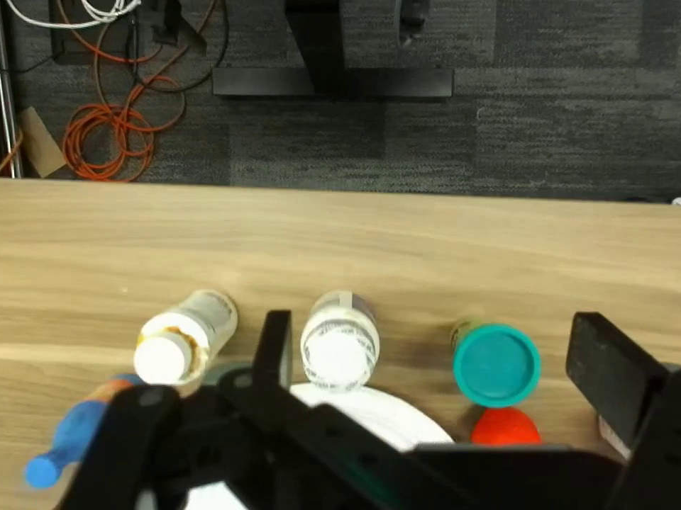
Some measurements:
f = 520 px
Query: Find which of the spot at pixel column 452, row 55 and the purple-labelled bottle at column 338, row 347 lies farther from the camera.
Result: The spot at pixel column 452, row 55.
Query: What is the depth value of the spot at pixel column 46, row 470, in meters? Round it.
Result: 0.26 m.
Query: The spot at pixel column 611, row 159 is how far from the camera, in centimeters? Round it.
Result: 135 cm.
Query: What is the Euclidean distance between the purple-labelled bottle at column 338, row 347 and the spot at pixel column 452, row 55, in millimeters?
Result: 1238 mm.
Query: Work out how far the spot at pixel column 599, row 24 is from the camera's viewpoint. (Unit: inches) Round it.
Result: 52 in.
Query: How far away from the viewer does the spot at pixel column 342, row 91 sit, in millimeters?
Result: 1315 mm.
